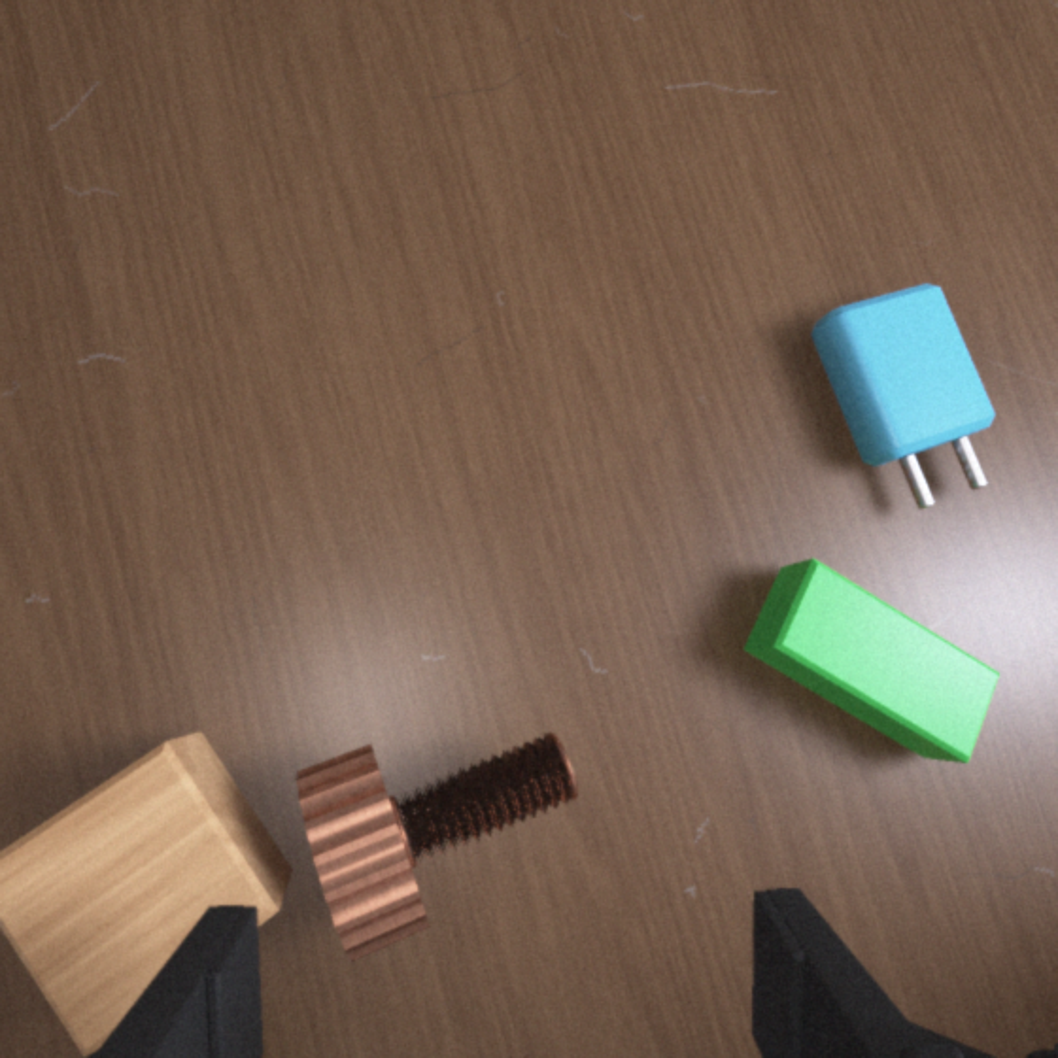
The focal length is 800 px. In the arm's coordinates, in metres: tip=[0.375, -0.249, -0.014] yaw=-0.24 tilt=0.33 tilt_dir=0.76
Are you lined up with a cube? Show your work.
Cube: pixel (133, 881)
Where the gripper would land: (458, 877)
Error right in the image ≈ -0.062 m
Error up in the image ≈ 0.012 m
Image right, in the arm's axes = (cos(yaw), sin(yaw)) = (cos(-0.24), sin(-0.24)) = (0.971, -0.238)
Image up, in the arm's axes = (-sin(yaw), cos(yaw)) = (0.238, 0.971)
Move = error right * image right + error up * image up = -0.062 * (0.971, -0.238) + 0.012 * (0.238, 0.971) = (-0.057, 0.026) m
Target = tip + move = (0.375, -0.249) + (-0.057, 0.026) = (0.318, -0.223) m
Length of the move = sqrt((-0.057)^2 + 0.026^2) = 0.063 m
Lined up (within 0.02 m)? 0.063 >= 0.02, so no
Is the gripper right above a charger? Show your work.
Charger: pixel (904, 382)
Where the gripper would land: (458, 877)
Error right in the image ≈ 0.122 m
Error up in the image ≈ 0.124 m
Image right, in the arm's axes = (cos(yaw), sin(yaw)) = (cos(-0.24), sin(-0.24)) = (0.971, -0.238)
Image up, in the arm's axes = (-sin(yaw), cos(yaw)) = (0.238, 0.971)
Move = error right * image right + error up * image up = 0.122 * (0.971, -0.238) + 0.124 * (0.238, 0.971) = (0.148, 0.091) m
Target = tip + move = (0.375, -0.249) + (0.148, 0.091) = (0.523, -0.158) m
Length of the move = sqrt(0.148^2 + 0.091^2) = 0.174 m
Lined up (within 0.02 m)? 0.174 >= 0.02, so no
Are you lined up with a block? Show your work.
Block: pixel (873, 662)
Where the gripper would land: (458, 877)
Error right in the image ≈ 0.102 m
Error up in the image ≈ 0.048 m
Image right, in the arm's axes = (cos(yaw), sin(yaw)) = (cos(-0.24), sin(-0.24)) = (0.971, -0.238)
Image up, in the arm's axes = (-sin(yaw), cos(yaw)) = (0.238, 0.971)
Move = error right * image right + error up * image up = 0.102 * (0.971, -0.238) + 0.048 * (0.238, 0.971) = (0.110, 0.022) m
Target = tip + move = (0.375, -0.249) + (0.110, 0.022) = (0.485, -0.227) m
Length of the move = sqrt(0.110^2 + 0.022^2) = 0.112 m
Lined up (within 0.02 m)? 0.112 >= 0.02, so no
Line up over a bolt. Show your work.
Bolt: pixel (373, 841)
Where the gripper would land: (458, 877)
Error right in the image ≈ -0.020 m
Error up in the image ≈ 0.016 m
Image right, in the arm's axes = (cos(yaw), sin(yaw)) = (cos(-0.24), sin(-0.24)) = (0.971, -0.238)
Image up, in the arm's axes = (-sin(yaw), cos(yaw)) = (0.238, 0.971)
Move = error right * image right + error up * image up = -0.020 * (0.971, -0.238) + 0.016 * (0.238, 0.971) = (-0.016, 0.020) m
Target = tip + move = (0.375, -0.249) + (-0.016, 0.020) = (0.359, -0.229) m
Length of the move = sqrt((-0.016)^2 + 0.020^2) = 0.026 m
Lined up before moving (within 0.02 m)? 0.026 >= 0.02, so no
